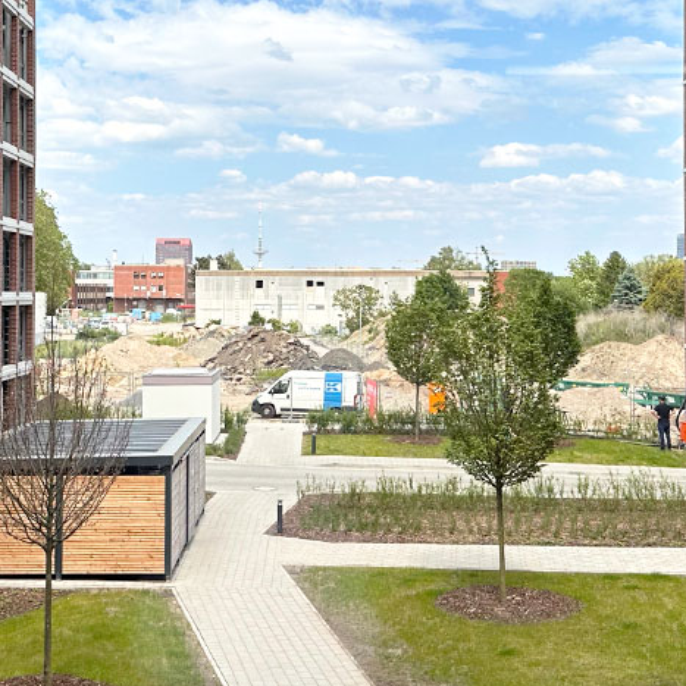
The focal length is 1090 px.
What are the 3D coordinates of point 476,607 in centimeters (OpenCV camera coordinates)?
(198, 391, 1649)

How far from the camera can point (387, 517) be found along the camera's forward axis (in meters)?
23.4

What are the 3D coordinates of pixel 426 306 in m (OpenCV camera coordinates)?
(2.83, -1.26, 36.88)

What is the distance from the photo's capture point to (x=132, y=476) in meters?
18.1

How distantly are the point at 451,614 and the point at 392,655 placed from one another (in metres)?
1.99

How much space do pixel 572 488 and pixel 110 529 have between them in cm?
1311

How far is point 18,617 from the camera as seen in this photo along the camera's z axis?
16049 millimetres

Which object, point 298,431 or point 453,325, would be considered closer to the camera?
point 453,325

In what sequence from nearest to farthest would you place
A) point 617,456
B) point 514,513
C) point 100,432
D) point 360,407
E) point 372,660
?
point 372,660, point 100,432, point 514,513, point 617,456, point 360,407

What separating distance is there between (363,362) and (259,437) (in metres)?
27.2

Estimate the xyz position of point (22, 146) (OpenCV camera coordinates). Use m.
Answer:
(-11.40, -7.01, 38.41)

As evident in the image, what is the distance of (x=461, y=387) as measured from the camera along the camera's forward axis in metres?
17.0

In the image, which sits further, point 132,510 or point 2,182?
point 2,182

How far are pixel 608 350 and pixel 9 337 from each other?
34.5 meters

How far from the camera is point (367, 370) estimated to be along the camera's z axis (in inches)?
2344

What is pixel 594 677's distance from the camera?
44.3ft

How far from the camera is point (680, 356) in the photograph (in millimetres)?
56551

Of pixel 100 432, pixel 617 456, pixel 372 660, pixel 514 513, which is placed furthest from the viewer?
pixel 617 456

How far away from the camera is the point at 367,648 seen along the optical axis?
14774 millimetres

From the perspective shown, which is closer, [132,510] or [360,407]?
[132,510]

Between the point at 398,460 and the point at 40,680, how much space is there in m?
19.5

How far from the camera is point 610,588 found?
17.8 m

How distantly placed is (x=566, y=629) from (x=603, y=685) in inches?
90.5
